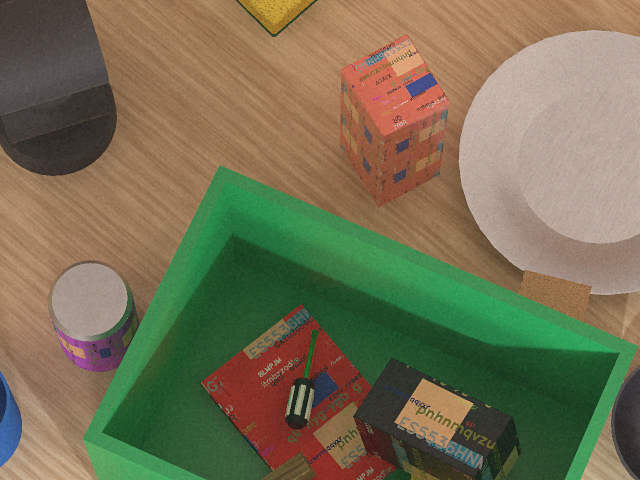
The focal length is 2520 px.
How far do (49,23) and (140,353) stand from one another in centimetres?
27.9

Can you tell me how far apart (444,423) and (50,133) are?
462mm

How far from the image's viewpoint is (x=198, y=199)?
2338 millimetres

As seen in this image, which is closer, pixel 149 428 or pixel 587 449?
pixel 587 449

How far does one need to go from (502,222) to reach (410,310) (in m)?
0.155

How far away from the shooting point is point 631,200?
91.84 inches

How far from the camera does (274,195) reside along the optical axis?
6.909 ft

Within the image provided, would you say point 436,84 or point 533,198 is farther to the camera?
point 533,198

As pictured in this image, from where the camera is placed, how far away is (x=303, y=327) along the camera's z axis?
2.283 meters

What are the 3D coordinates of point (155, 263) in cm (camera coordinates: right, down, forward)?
(-15.2, 2.2, 231.8)

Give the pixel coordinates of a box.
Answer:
(392,120)

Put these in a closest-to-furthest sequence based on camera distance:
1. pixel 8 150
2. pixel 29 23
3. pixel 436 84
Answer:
pixel 29 23 < pixel 436 84 < pixel 8 150

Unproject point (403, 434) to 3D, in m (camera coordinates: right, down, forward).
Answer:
(0.071, 0.166, 2.150)

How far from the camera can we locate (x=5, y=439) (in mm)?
2208

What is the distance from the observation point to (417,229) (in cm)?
232.8

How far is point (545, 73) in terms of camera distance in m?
2.363

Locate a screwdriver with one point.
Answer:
(302,391)

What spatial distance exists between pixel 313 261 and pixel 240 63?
10.34 inches

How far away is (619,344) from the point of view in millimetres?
2065
